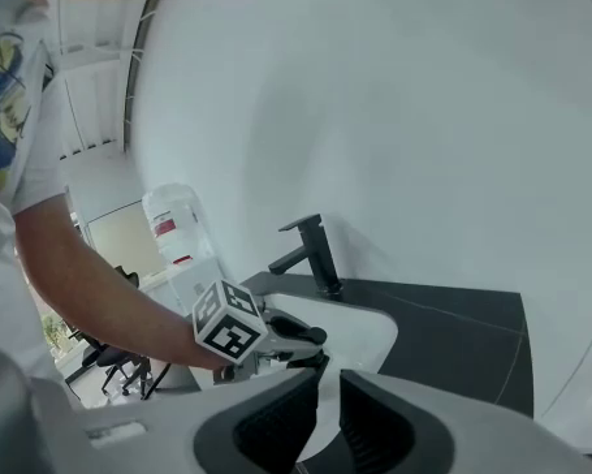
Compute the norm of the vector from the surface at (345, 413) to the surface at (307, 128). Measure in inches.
Approximately 19.5 inches
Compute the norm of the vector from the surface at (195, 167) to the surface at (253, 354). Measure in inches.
Approximately 37.2 inches
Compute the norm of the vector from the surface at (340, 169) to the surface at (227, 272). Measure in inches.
Approximately 35.2 inches
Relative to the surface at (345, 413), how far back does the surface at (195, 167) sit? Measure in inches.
Approximately 33.2 inches
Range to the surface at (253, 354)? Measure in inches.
Approximately 9.3 inches
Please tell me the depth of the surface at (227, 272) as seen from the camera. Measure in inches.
Approximately 42.7 inches
